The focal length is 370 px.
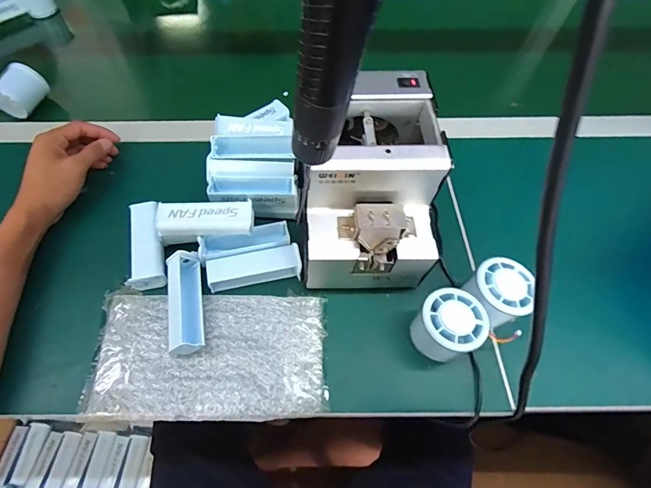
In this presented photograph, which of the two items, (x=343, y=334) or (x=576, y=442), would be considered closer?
(x=343, y=334)

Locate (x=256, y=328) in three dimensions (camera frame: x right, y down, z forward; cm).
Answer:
(-7.4, 8.8, 38.7)

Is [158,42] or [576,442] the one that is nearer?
[576,442]

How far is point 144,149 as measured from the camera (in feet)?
1.624

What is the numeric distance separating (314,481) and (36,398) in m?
0.740

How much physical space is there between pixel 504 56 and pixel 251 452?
1.105 meters

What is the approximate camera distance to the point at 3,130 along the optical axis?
1.625 feet

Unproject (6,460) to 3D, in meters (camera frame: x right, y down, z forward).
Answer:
(-0.599, 0.406, 0.659)

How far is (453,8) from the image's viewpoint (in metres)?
0.890

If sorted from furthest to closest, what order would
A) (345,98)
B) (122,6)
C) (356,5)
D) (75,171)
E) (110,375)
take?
(122,6) > (75,171) > (110,375) > (345,98) > (356,5)

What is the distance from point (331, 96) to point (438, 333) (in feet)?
0.755

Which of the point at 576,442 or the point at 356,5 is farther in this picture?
the point at 576,442

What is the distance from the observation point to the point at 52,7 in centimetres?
67.3

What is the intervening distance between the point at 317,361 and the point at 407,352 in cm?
9.3

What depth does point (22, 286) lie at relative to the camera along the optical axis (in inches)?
14.65

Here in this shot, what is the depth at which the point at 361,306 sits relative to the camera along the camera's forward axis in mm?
410

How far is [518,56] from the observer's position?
0.959m

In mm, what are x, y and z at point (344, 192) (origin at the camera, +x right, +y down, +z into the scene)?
(18, -50, 360)

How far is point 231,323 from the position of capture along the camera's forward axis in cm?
38.7

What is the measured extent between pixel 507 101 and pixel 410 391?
94.1cm

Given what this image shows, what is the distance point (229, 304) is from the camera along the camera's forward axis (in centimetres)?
39.5

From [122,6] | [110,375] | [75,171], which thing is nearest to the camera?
[110,375]

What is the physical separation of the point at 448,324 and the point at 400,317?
70 millimetres
